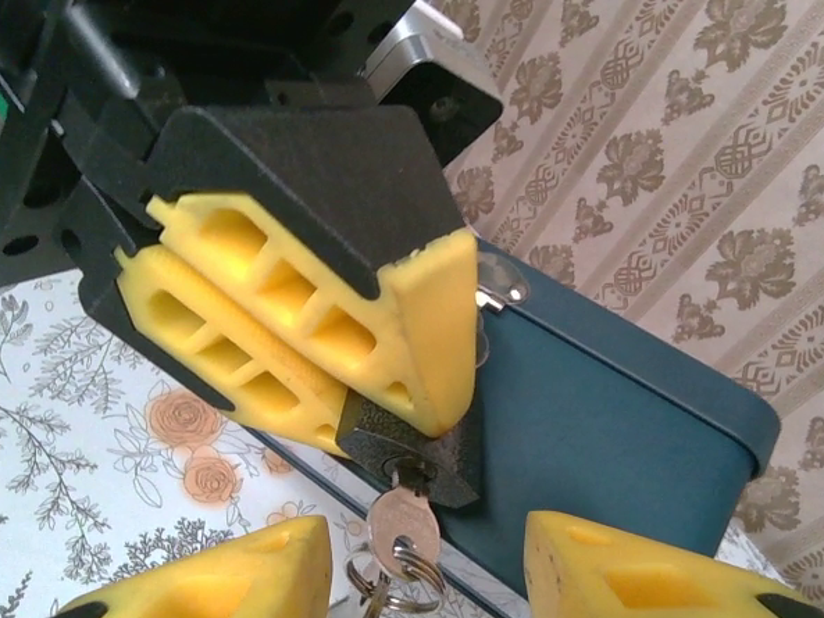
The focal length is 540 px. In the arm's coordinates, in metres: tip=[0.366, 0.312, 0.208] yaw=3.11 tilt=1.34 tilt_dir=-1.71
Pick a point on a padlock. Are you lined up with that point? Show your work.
Padlock: pixel (407, 447)
Going straight down, the gripper lands at: (418, 551)
Error right in the image ~ -0.006 m
Error up in the image ~ 0.016 m
Image right, in the arm's axes = (cos(yaw), sin(yaw)) = (cos(3.11), sin(3.11)) = (-1.000, 0.032)
Image up, in the arm's axes = (-sin(yaw), cos(yaw)) = (-0.032, -1.000)
Move = error right * image right + error up * image up = -0.006 * (-1.000, 0.032) + 0.016 * (-0.032, -1.000) = (0.005, -0.016) m
New position = tip + move = (0.366, 0.312) + (0.005, -0.016) = (0.371, 0.296) m
Length of the move = sqrt(0.005**2 + (-0.016)**2) = 0.017 m
Lined up (within 0.02 m)? 0.017 < 0.02, so yes
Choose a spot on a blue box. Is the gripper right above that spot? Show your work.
Blue box: pixel (627, 432)
Going straight down, the gripper lands at: (418, 551)
Error right in the image ~ 0.054 m
Error up in the image ~ 0.039 m
Image right, in the arm's axes = (cos(yaw), sin(yaw)) = (cos(3.11), sin(3.11)) = (-1.000, 0.032)
Image up, in the arm's axes = (-sin(yaw), cos(yaw)) = (-0.032, -1.000)
Move = error right * image right + error up * image up = 0.054 * (-1.000, 0.032) + 0.039 * (-0.032, -1.000) = (-0.055, -0.037) m
New position = tip + move = (0.366, 0.312) + (-0.055, -0.037) = (0.311, 0.275) m
Length of the move = sqrt((-0.055)**2 + (-0.037)**2) = 0.066 m
Lined up (within 0.02 m)? 0.066 >= 0.02, so no
